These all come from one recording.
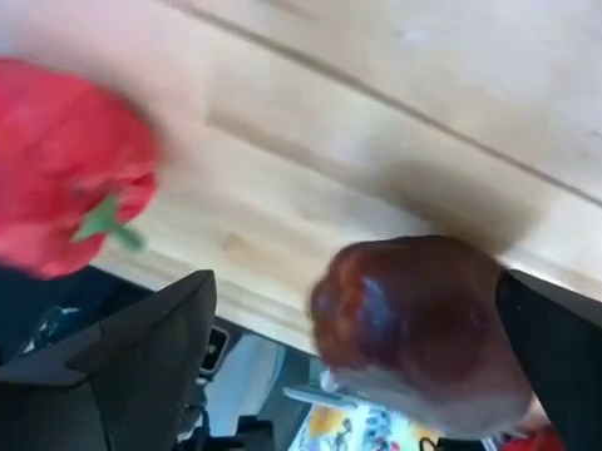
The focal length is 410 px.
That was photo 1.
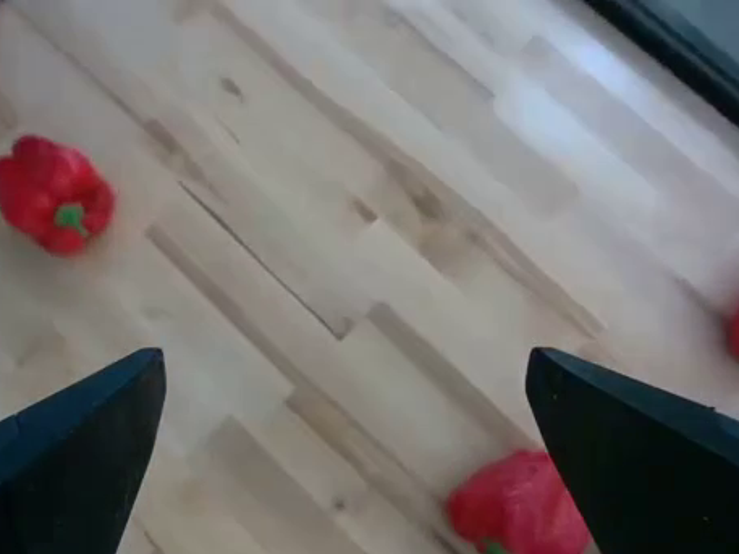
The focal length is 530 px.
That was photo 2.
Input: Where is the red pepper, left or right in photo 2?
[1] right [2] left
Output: 2
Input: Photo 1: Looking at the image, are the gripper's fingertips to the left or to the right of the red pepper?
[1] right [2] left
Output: 1
